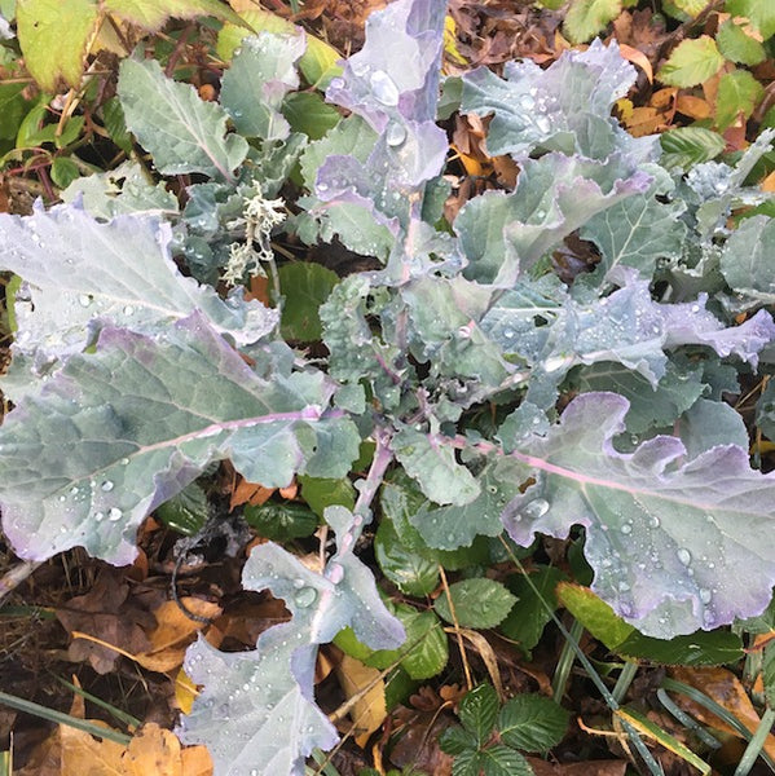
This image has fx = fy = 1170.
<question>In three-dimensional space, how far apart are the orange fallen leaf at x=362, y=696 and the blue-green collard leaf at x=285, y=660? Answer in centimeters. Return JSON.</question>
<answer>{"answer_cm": 13.0}</answer>
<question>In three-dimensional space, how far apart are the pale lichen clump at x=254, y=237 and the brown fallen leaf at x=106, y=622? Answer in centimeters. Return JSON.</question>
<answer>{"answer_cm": 22.9}</answer>
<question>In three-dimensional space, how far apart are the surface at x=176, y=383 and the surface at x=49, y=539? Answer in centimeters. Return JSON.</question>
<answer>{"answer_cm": 8.3}</answer>
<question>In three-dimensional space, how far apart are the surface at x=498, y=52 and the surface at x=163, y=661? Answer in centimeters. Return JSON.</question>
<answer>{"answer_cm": 42.3}</answer>
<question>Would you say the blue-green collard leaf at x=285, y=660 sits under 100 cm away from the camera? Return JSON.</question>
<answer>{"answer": true}</answer>
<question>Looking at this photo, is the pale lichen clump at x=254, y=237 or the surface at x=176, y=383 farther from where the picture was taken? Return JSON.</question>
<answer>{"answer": "pale lichen clump at x=254, y=237"}</answer>
